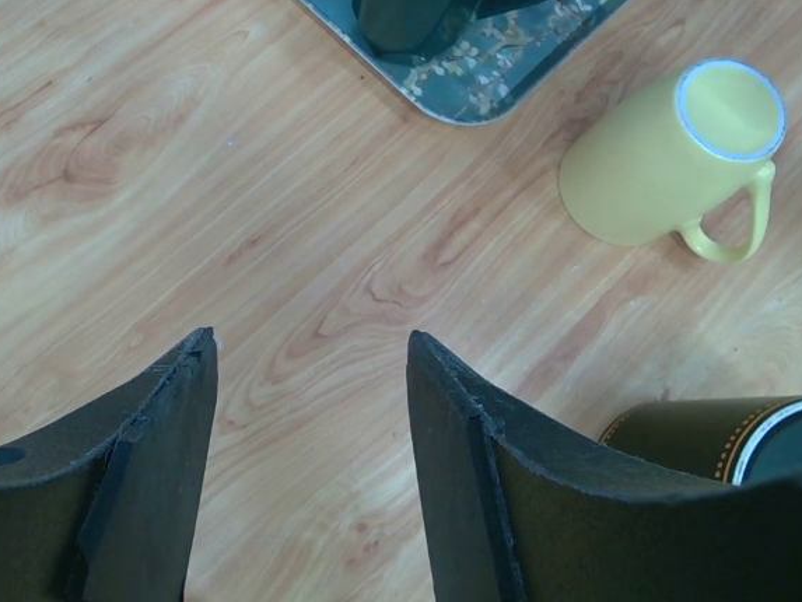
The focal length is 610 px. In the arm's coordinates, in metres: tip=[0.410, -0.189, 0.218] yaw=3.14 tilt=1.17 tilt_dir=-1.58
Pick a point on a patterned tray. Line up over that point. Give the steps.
Patterned tray: at (476, 80)
Going straight down, the gripper lands at: (303, 402)
Offset right in the picture ≈ 0.111 m
Offset up in the picture ≈ 0.206 m
Picture right, in the arm's axes = (cos(yaw), sin(yaw)) = (cos(3.14), sin(3.14)) = (-1.000, 0.002)
Picture up, in the arm's axes = (-sin(yaw), cos(yaw)) = (-0.002, -1.000)
Move = offset right * picture right + offset up * picture up = 0.111 * (-1.000, 0.002) + 0.206 * (-0.002, -1.000) = (-0.111, -0.206) m
New position = tip + move = (0.410, -0.189) + (-0.111, -0.206) = (0.299, -0.395) m
Distance to move = sqrt((-0.111)^2 + (-0.206)^2) = 0.234 m
Lined up already (within 0.02 m)? 0.234 >= 0.02, so no
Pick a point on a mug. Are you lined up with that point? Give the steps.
Mug: at (682, 147)
Going straight down, the gripper lands at: (303, 402)
Offset right in the picture ≈ 0.183 m
Offset up in the picture ≈ 0.116 m
Picture right, in the arm's axes = (cos(yaw), sin(yaw)) = (cos(3.14), sin(3.14)) = (-1.000, 0.002)
Picture up, in the arm's axes = (-sin(yaw), cos(yaw)) = (-0.002, -1.000)
Move = offset right * picture right + offset up * picture up = 0.183 * (-1.000, 0.002) + 0.116 * (-0.002, -1.000) = (-0.183, -0.116) m
New position = tip + move = (0.410, -0.189) + (-0.183, -0.116) = (0.227, -0.305) m
Distance to move = sqrt((-0.183)^2 + (-0.116)^2) = 0.217 m
Lined up (within 0.02 m)? 0.217 >= 0.02, so no
